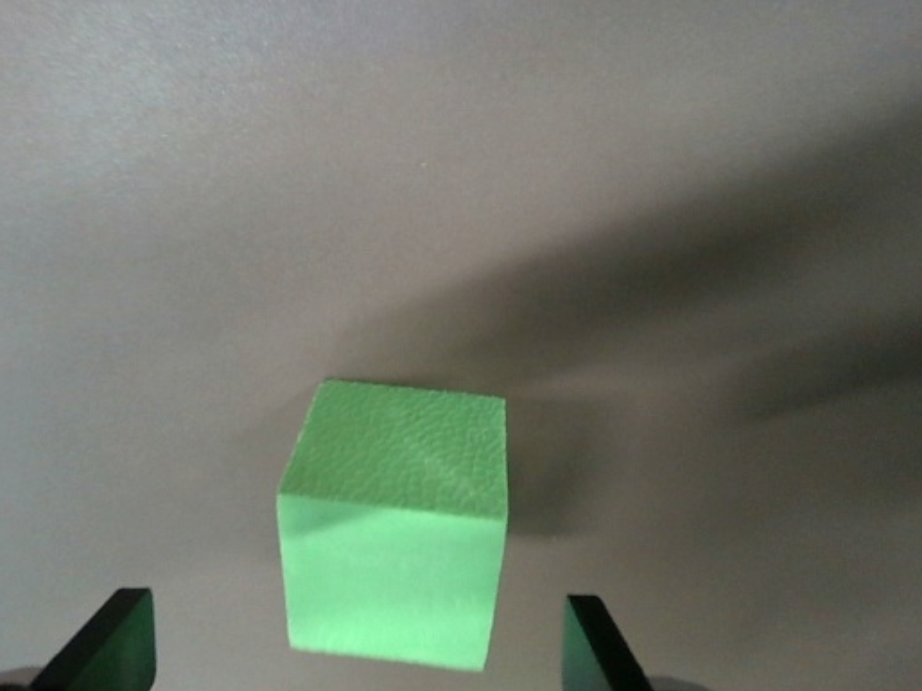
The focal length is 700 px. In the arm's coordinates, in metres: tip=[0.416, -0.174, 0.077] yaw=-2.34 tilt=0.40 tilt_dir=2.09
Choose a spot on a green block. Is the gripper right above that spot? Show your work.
Green block: pixel (395, 519)
Where the gripper would land: (377, 550)
Gap right in the image ≈ 0.005 m
Gap up in the image ≈ 0.011 m
Image right, in the arm's axes = (cos(yaw), sin(yaw)) = (cos(-2.34), sin(-2.34)) = (-0.696, -0.718)
Image up, in the arm's axes = (-sin(yaw), cos(yaw)) = (0.718, -0.696)
Move = gap right * image right + gap up * image up = 0.005 * (-0.696, -0.718) + 0.011 * (0.718, -0.696) = (0.004, -0.011) m
Target = tip + move = (0.416, -0.174) + (0.004, -0.011) = (0.420, -0.185) m
Distance to move = sqrt(0.004^2 + (-0.011)^2) = 0.012 m
Lined up (within 0.02 m)? 0.012 < 0.02, so yes
